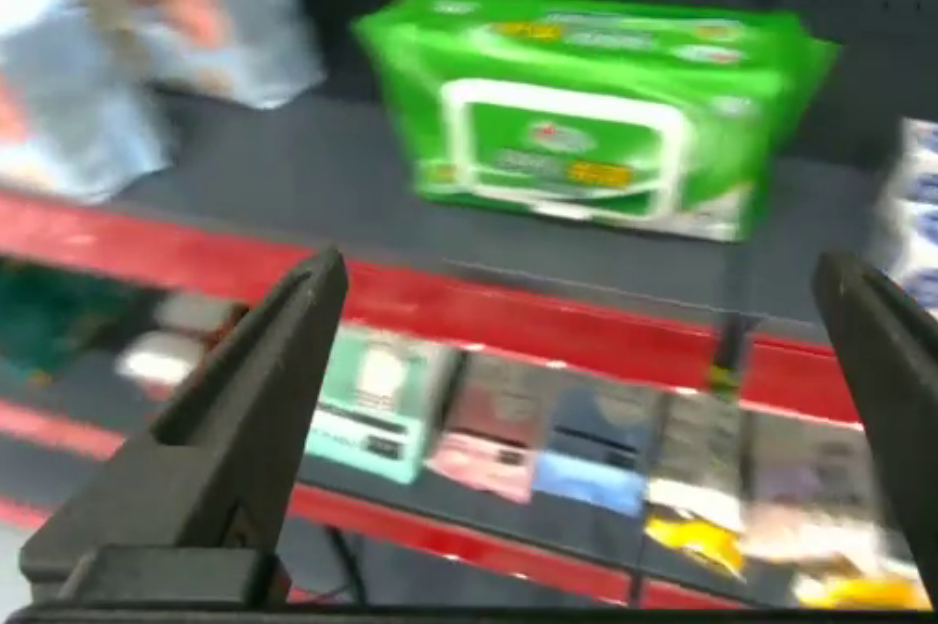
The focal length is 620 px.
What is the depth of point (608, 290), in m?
0.314
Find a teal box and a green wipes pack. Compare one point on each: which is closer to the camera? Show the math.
Teal box: at (389, 372), depth ≈ 68.9 cm
Green wipes pack: at (602, 112), depth ≈ 27.8 cm
Comparison: 27.8 < 68.9
Closer to the camera: green wipes pack
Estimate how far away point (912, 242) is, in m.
0.269
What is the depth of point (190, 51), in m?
0.424
